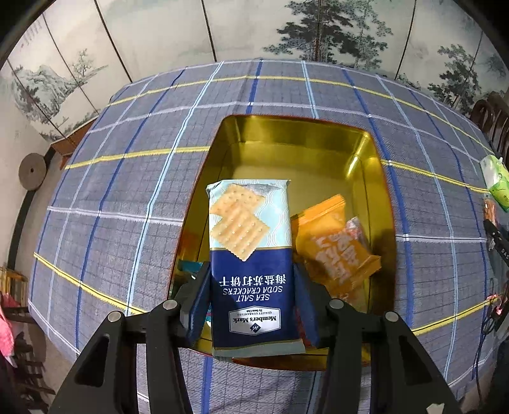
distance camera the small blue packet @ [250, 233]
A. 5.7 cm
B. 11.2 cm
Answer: B
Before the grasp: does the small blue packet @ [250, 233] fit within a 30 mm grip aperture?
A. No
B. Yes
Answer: A
